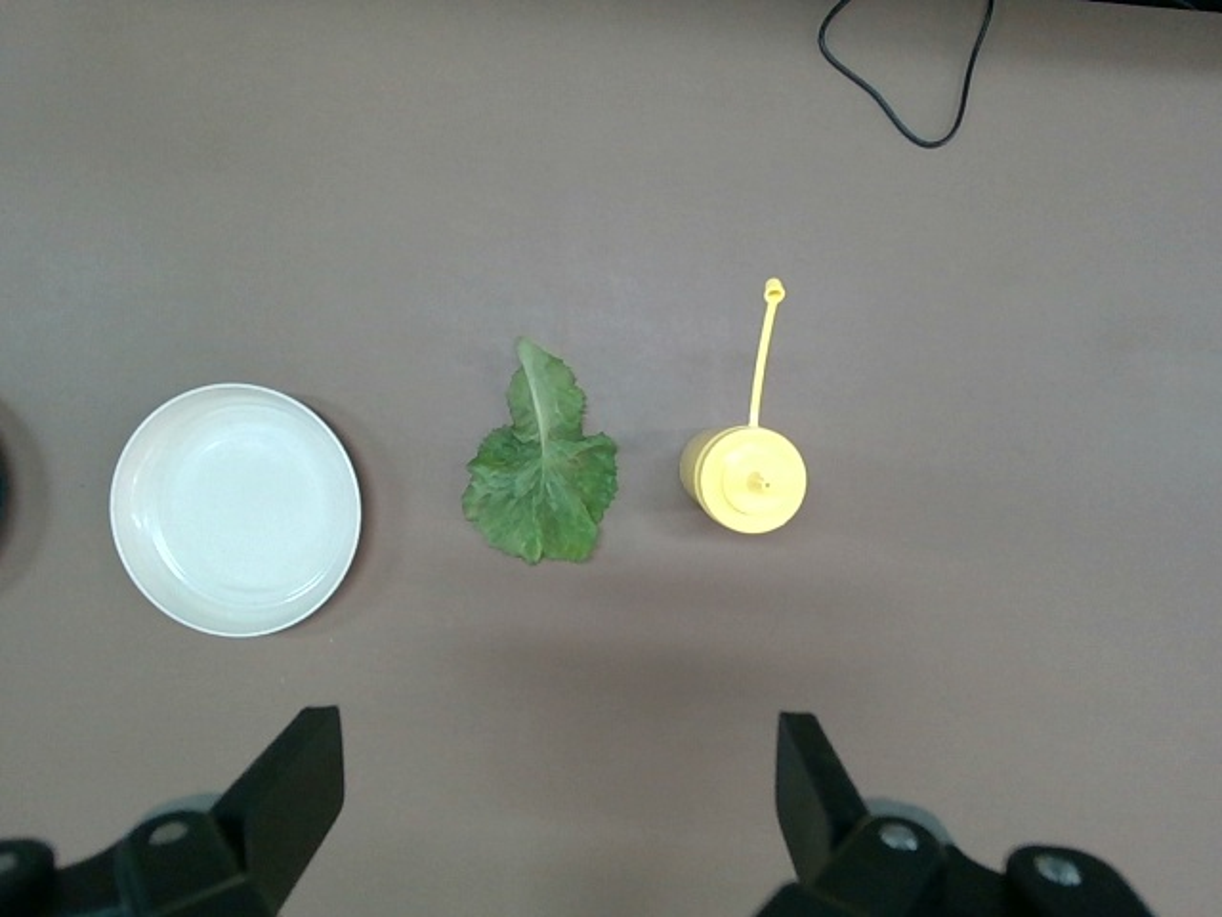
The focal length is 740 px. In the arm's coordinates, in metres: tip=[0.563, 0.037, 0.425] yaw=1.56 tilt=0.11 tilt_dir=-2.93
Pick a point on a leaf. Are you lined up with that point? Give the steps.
Leaf: at (541, 491)
Spot straight below the gripper: (610, 529)
Gap right in the picture ≈ -0.053 m
Gap up in the picture ≈ 0.032 m
Picture right, in the arm's axes = (cos(yaw), sin(yaw)) = (cos(1.56), sin(1.56)) = (0.011, 1.000)
Picture up, in the arm's axes = (-sin(yaw), cos(yaw)) = (-1.000, 0.011)
Move = gap right × picture right + gap up × picture up = -0.053 × (0.011, 1.000) + 0.032 × (-1.000, 0.011) = (-0.033, -0.053) m
Target = tip + move = (0.563, 0.037) + (-0.033, -0.053) = (0.530, -0.016) m
Length of the move = √((-0.033)² + (-0.053)²) = 0.062 m
Lined up (within 0.02 m)? 0.062 ≥ 0.02, so no
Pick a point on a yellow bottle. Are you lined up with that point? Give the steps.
Yellow bottle: at (745, 472)
Spot straight below the gripper: (610, 529)
Gap right in the picture ≈ 0.081 m
Gap up in the picture ≈ 0.049 m
Picture right, in the arm's axes = (cos(yaw), sin(yaw)) = (cos(1.56), sin(1.56)) = (0.011, 1.000)
Picture up, in the arm's axes = (-sin(yaw), cos(yaw)) = (-1.000, 0.011)
Move = gap right × picture right + gap up × picture up = 0.081 × (0.011, 1.000) + 0.049 × (-1.000, 0.011) = (-0.048, 0.082) m
Target = tip + move = (0.563, 0.037) + (-0.048, 0.082) = (0.515, 0.119) m
Length of the move = √((-0.048)² + 0.082²) = 0.095 m
Lined up (within 0.02 m)? 0.095 ≥ 0.02, so no
